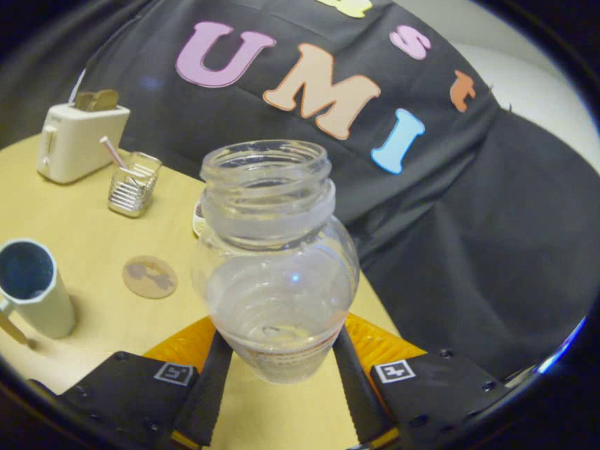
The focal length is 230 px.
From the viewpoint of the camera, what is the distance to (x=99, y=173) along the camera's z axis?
354 mm

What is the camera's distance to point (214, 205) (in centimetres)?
6.7

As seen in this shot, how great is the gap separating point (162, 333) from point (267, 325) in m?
0.232

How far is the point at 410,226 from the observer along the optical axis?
37.51 inches

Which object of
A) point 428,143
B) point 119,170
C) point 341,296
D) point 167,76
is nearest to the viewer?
point 341,296

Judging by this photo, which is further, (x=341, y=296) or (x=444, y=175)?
(x=444, y=175)

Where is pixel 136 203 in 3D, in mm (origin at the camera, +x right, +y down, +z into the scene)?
(-290, -45, 329)

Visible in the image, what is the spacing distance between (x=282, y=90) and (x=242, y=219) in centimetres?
75.6

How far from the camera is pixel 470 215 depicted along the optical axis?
0.784 m

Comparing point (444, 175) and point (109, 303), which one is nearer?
point (109, 303)

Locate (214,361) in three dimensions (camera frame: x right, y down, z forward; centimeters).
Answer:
(-3.7, 7.1, 8.0)

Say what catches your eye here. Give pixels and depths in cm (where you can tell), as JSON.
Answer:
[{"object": "tan table", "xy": [79, 229]}, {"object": "white toaster", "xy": [79, 138]}, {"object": "clear open-mouthed bottle", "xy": [275, 255]}, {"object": "white cup", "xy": [33, 297]}, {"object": "round cork coaster", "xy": [150, 277], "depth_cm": 26.5}, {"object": "metal wire holder", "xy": [134, 183]}]

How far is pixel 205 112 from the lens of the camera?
2.050 ft

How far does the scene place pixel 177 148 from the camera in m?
0.671

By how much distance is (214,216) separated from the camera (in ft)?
0.224

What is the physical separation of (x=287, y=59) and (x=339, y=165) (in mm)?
489

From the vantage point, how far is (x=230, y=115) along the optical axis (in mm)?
648

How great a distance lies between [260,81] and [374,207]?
2.254 feet
